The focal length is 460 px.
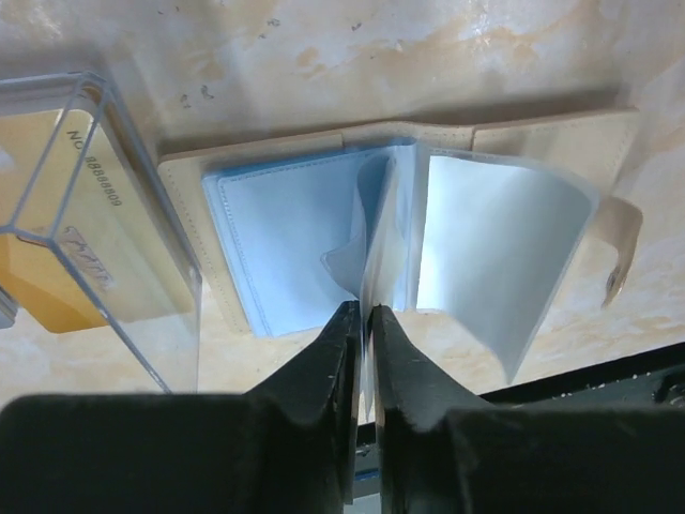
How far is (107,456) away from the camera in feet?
0.10

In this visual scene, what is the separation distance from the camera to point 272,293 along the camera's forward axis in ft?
0.62

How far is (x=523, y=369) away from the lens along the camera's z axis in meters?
0.30

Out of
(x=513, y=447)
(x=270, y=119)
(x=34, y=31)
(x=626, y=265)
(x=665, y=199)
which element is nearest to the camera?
(x=513, y=447)

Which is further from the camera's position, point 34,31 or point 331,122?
point 331,122

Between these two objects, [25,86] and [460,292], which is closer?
[25,86]

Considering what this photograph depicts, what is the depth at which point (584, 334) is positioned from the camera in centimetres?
27.9

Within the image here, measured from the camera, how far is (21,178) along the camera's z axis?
0.418 ft

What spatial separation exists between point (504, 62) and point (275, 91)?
0.07 m

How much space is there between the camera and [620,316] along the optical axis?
26.8cm

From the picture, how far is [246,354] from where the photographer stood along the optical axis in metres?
0.24

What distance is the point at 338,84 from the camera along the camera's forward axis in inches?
5.42

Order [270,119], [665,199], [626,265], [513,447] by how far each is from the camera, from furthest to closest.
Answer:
[626,265] > [665,199] > [270,119] > [513,447]

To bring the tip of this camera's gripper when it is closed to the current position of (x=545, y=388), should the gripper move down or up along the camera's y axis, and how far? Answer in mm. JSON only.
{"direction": "down", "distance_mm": 79}

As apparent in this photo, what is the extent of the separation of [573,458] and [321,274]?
0.515 ft

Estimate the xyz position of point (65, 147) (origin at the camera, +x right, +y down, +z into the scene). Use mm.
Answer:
(-71, -28, 122)

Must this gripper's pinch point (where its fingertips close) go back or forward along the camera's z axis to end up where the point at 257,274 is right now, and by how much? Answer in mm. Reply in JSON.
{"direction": "forward", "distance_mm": 30}

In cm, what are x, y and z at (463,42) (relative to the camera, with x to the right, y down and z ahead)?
(3.6, -6.3, 13.3)

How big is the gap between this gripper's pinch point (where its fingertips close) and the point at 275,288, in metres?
0.05

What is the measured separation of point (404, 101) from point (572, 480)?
0.13 metres

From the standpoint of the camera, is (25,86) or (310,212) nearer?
(25,86)

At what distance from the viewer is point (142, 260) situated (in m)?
0.15

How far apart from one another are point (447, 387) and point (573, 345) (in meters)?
0.25

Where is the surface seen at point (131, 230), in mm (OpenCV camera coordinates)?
(-65, -8, 145)

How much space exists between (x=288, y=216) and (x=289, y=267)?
0.081 ft

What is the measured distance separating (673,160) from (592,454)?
19.6 centimetres

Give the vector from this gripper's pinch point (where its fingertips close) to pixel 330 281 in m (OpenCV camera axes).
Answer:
(-0.012, -0.010, 0.039)
